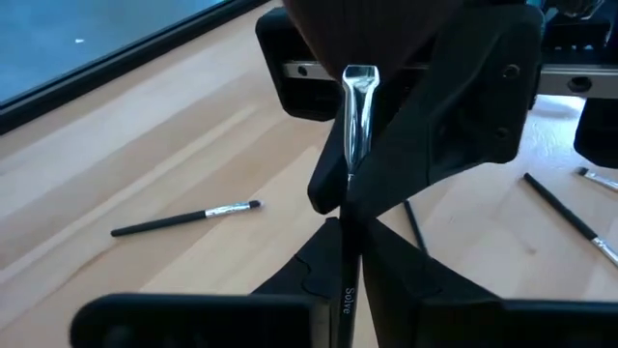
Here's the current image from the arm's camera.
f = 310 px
How far does the fan brush @ [352, 145] lie from the point of view of this shot? Use a full sentence.

The fan brush @ [352, 145] lies at roughly 0.096 meters from the camera.

Can you tell me which is farther away, the spot at [388, 282] or the spot at [431, 207]? Use a full sentence.

In this photo, of the spot at [388, 282] and the spot at [431, 207], the more distant one is the spot at [431, 207].

Check the photo: how much farther is the spot at [161, 61] than the spot at [333, 167]? Use a full sentence.

The extra depth of the spot at [161, 61] over the spot at [333, 167] is 0.298 meters.

Need depth of the spot at [21, 282] from the camera. Use a full sentence.

The spot at [21, 282] appears at a camera distance of 0.247 meters.

Given 0.2 meters, is the spot at [396, 56] nearer the camera than that?

yes

